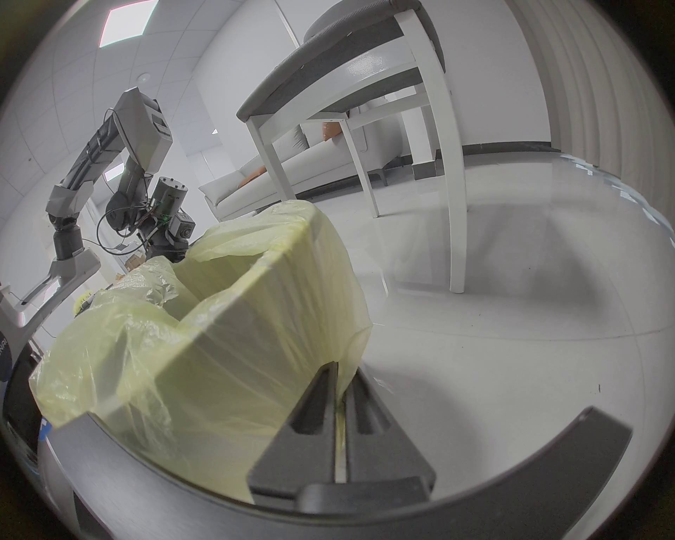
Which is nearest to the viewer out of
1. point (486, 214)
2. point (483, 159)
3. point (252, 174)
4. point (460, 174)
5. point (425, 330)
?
point (460, 174)

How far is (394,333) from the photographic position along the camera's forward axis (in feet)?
0.907

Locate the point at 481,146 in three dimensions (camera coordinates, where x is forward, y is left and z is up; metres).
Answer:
(1.088, -1.244, 1.056)

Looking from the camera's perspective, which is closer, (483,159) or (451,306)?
(451,306)

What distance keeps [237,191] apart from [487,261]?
234.2 centimetres

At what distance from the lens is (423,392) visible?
18.7 cm

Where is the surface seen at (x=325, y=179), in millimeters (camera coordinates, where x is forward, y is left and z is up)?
(1232, 72, 662)

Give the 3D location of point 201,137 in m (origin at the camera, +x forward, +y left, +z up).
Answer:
(4.088, 4.189, 4.194)

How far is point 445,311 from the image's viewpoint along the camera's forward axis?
10.52 inches

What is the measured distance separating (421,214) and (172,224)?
673mm

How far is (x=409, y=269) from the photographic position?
0.387 m

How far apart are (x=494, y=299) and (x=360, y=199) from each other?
91.0cm

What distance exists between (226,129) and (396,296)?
350.0 centimetres

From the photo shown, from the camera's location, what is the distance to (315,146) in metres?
1.119

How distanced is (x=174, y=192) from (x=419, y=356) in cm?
43.3

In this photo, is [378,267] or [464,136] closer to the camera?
[378,267]

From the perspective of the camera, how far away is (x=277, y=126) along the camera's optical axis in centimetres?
27.3

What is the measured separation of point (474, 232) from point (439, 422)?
438mm

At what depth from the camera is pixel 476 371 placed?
0.574ft

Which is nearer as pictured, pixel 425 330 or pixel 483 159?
pixel 425 330

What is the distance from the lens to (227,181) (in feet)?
7.341

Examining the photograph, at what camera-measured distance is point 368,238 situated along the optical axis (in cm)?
58.1

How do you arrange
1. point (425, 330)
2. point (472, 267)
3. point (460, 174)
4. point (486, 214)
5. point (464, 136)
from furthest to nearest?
point (464, 136) → point (486, 214) → point (472, 267) → point (425, 330) → point (460, 174)
